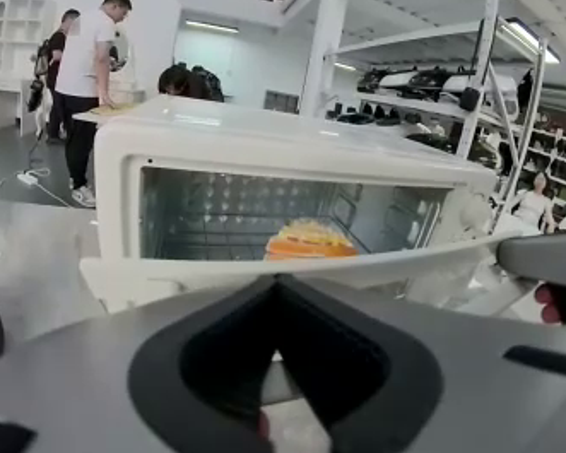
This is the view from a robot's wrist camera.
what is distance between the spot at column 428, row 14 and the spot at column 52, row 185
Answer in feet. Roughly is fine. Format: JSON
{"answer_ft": 16}
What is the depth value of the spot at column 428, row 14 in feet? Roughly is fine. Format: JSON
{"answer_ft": 8}
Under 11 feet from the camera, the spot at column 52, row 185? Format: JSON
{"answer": true}
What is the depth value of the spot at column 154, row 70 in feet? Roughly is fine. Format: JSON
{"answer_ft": 8}
